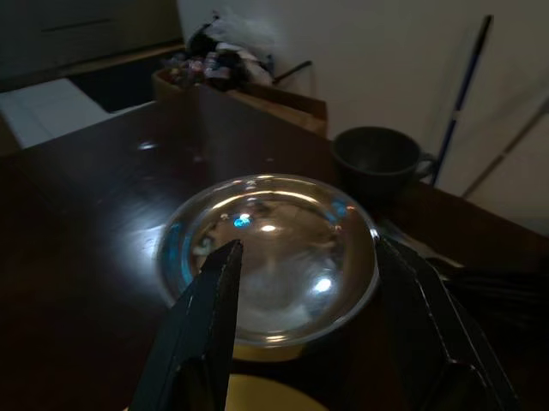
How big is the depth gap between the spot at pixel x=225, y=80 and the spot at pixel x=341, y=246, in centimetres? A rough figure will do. ~101 centimeters
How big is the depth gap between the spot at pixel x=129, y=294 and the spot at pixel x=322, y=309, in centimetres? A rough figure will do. ~6 centimeters
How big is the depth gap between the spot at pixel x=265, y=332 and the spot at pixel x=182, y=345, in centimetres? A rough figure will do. ~18 centimeters
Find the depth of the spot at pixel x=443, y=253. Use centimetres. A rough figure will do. ~35 centimeters
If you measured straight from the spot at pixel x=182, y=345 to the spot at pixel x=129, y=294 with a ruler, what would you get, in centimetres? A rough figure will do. ~29 centimeters
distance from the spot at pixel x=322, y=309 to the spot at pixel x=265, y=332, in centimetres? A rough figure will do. ~5 centimeters
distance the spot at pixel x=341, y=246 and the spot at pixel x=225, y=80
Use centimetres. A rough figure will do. ~115 centimeters
